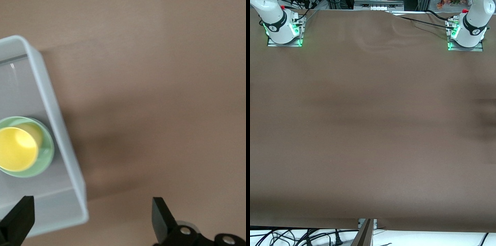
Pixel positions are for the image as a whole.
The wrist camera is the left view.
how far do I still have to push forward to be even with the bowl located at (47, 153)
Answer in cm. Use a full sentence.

Along the tool axis, the bowl located at (47, 153) sits beyond the tool tip by 21.3 centimetres.

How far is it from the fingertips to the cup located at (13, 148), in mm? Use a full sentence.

The gap between the jaw tips and the cup located at (13, 148) is about 233 millimetres.

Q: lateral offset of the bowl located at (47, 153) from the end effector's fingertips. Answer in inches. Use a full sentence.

Measured left/right from the fingertips, the bowl located at (47, 153) sits 4.0 inches to the left.

